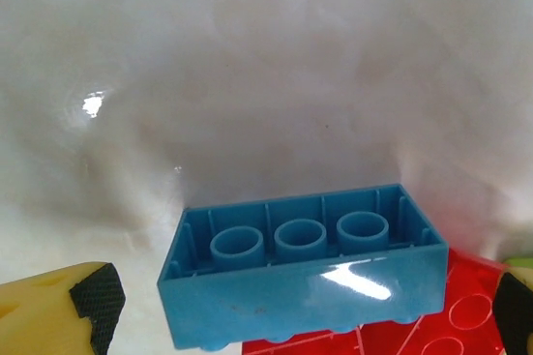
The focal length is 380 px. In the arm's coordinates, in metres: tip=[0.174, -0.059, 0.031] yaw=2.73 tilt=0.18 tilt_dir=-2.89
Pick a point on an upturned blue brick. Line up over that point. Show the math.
Upturned blue brick: at (305, 273)
Where the gripper would land: (306, 284)
Error right in the picture: about -0.001 m
Error up in the picture: about 0.009 m
Picture right, in the arm's axes = (cos(yaw), sin(yaw)) = (cos(2.73), sin(2.73)) = (-0.916, 0.400)
Picture up, in the arm's axes = (-sin(yaw), cos(yaw)) = (-0.400, -0.916)
Move = error right * picture right + error up * picture up = -0.001 * (-0.916, 0.400) + 0.009 * (-0.400, -0.916) = (-0.003, -0.009) m
Target = tip + move = (0.174, -0.059) + (-0.003, -0.009) = (0.171, -0.068) m
Length of the move = sqrt((-0.003)^2 + (-0.009)^2) = 0.009 m
Lined up already (within 0.02 m)? 0.009 < 0.02, so yes
